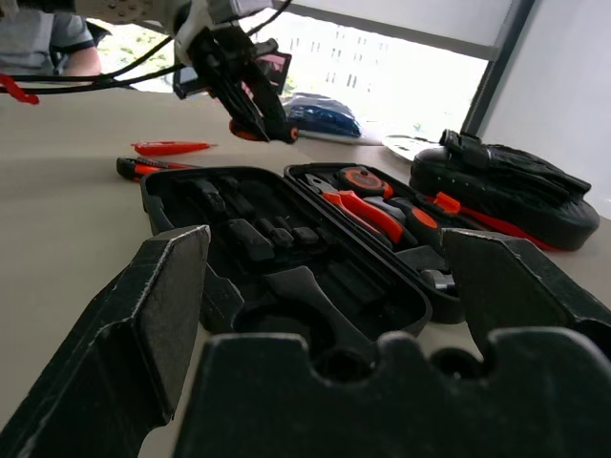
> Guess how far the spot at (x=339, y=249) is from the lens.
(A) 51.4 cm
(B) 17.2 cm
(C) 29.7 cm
C
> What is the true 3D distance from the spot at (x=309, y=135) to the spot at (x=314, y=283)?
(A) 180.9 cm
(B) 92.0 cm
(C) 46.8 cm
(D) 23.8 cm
C
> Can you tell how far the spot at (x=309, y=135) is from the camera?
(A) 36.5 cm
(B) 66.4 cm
B
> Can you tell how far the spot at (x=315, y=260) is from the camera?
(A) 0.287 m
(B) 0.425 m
A
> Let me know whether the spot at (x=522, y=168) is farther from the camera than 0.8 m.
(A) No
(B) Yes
A
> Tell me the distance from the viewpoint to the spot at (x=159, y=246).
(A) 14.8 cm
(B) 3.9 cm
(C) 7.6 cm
C
